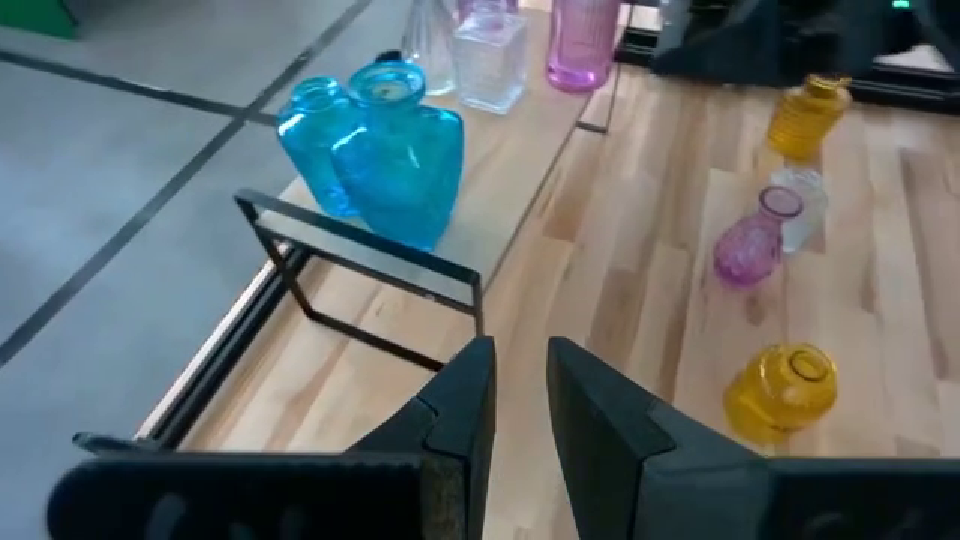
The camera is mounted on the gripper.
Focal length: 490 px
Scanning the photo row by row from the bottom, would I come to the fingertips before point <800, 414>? No.
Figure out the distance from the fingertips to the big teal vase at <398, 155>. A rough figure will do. 211mm away.
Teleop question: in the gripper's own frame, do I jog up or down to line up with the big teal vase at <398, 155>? Move up.
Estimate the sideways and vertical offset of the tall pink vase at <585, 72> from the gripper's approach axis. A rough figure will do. Shift 86mm to the right and 78mm up.
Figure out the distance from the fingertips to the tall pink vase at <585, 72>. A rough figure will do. 421mm away.
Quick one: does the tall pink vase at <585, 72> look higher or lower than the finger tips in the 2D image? In the 2D image, the tall pink vase at <585, 72> appears higher than the finger tips.
